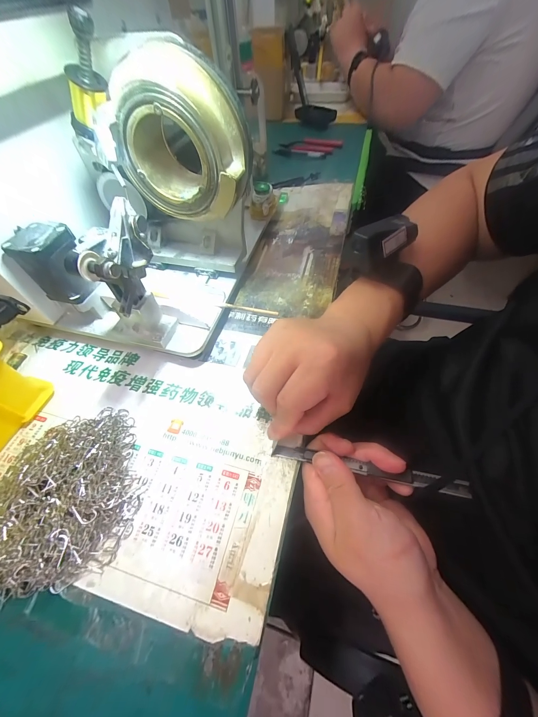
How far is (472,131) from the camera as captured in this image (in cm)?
67.1

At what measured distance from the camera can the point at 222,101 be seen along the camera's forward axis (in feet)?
0.65

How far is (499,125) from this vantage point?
66.4 centimetres

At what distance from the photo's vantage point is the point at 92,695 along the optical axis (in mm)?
157

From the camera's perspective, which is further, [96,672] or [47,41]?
[47,41]

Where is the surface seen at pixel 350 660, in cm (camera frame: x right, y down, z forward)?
(8.0, 29.6, 26.4)

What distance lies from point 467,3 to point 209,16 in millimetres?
571

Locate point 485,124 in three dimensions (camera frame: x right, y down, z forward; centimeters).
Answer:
(52.7, -57.0, 65.9)

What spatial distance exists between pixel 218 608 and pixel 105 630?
0.07m

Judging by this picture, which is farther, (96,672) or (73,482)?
(73,482)

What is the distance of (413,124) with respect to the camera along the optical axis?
2.232 feet

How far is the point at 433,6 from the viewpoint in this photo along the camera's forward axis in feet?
1.70

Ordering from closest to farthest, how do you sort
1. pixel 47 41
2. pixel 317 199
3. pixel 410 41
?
pixel 47 41 → pixel 317 199 → pixel 410 41

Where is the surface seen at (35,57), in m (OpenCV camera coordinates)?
(-0.211, -0.271, 0.244)

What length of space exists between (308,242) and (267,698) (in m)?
0.98

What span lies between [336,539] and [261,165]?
58.7 centimetres

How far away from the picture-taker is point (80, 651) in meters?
0.17

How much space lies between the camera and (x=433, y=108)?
0.64 m

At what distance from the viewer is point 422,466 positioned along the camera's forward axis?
27.8 cm

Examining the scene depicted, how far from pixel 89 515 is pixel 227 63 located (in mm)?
472

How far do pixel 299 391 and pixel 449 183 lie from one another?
0.30 m

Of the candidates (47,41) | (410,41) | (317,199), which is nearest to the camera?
(47,41)
